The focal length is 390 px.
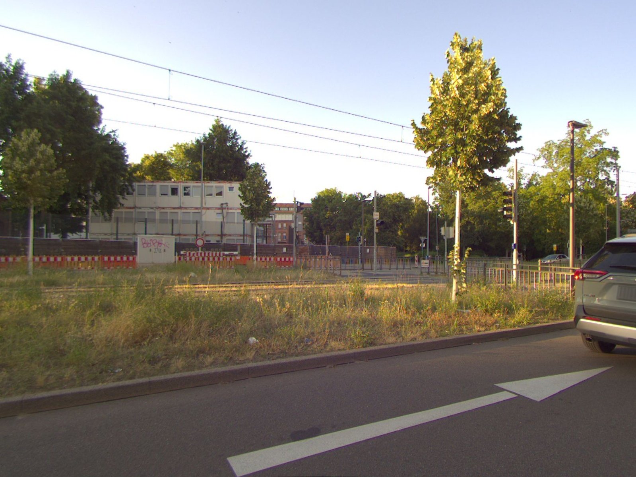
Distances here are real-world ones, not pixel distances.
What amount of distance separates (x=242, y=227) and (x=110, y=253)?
13.8m

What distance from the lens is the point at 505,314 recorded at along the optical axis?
7.55 m

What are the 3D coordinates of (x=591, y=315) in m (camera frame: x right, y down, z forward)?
(3.48, 0.94, 4.95)

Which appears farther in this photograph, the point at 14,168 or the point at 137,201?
the point at 137,201

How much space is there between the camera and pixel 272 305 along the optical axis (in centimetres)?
775

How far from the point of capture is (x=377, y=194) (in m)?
72.2

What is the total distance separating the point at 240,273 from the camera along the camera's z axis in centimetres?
1760

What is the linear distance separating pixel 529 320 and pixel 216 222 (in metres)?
39.0

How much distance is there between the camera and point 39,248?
96.5 feet

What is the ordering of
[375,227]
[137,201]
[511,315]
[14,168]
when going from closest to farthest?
1. [511,315]
2. [14,168]
3. [137,201]
4. [375,227]

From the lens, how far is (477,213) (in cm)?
6188

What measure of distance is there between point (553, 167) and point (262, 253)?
177 ft

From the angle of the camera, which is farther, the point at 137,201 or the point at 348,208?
the point at 348,208

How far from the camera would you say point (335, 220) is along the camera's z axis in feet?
237

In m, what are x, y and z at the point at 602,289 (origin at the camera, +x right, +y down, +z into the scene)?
(3.58, 0.62, 4.90)

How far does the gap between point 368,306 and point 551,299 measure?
3981 millimetres

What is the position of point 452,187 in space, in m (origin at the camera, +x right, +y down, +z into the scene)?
(3.10, -1.13, 9.02)

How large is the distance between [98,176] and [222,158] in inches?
831

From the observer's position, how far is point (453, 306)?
25.5 feet

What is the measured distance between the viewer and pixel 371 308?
7.74m

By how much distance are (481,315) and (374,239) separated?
44.9 metres

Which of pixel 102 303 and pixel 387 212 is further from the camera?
pixel 387 212

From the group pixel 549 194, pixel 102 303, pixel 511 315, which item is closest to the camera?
pixel 511 315
